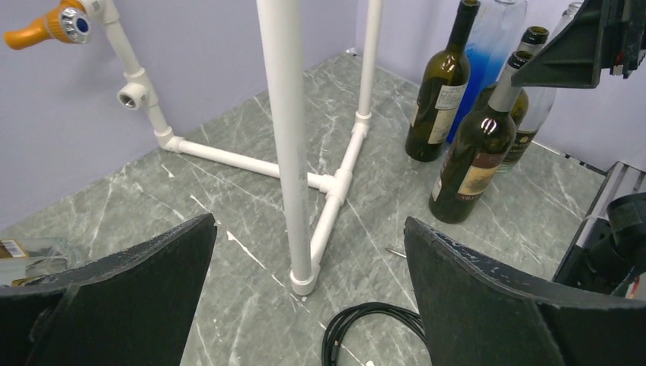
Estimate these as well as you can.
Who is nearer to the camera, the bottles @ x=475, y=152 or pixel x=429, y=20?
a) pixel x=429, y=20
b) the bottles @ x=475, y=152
b
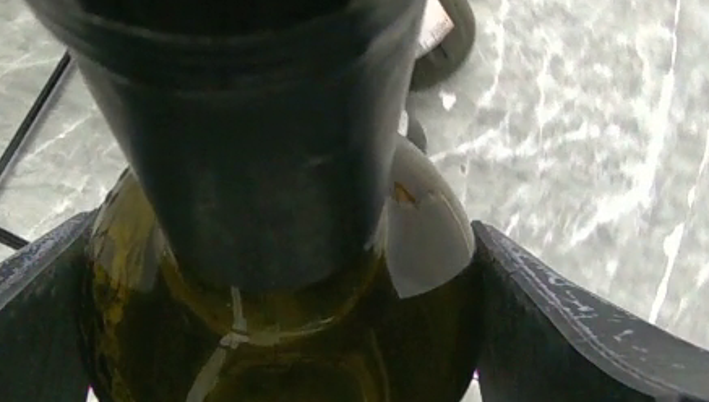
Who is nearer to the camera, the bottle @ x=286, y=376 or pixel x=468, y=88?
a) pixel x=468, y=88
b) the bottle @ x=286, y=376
b
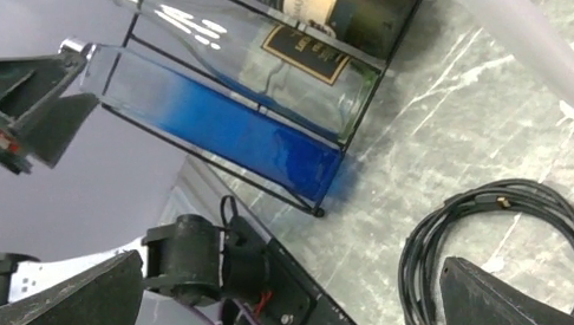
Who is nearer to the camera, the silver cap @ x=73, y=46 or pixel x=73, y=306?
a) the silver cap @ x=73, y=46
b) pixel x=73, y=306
b
